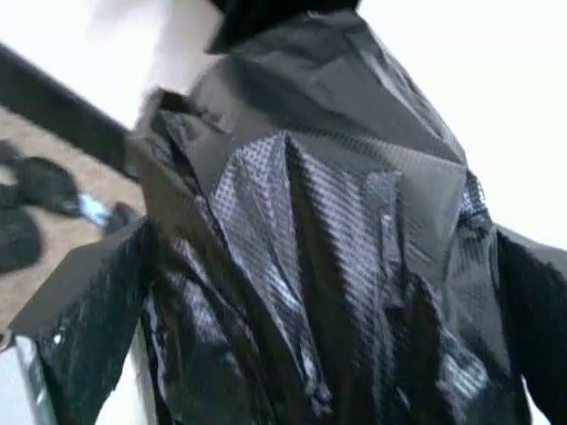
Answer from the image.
Question: How far is the spot at pixel column 54, row 166 from where the picture was taken in inches? A rough figure will do.
Answer: 16

Question: How far is the spot at pixel column 99, row 11 from where the picture was taken in inches? A rough figure will do.
Answer: 15

Question: How far is the spot at pixel column 31, row 224 from where the picture was taken in inches? A rough figure will do.
Answer: 14

Question: How far is the spot at pixel column 140, row 60 from where the picture was taken in inches? A rough figure will do.
Answer: 16

Question: How far is the spot at pixel column 33, row 178 from where the picture was taken in inches? A rough figure will do.
Answer: 15

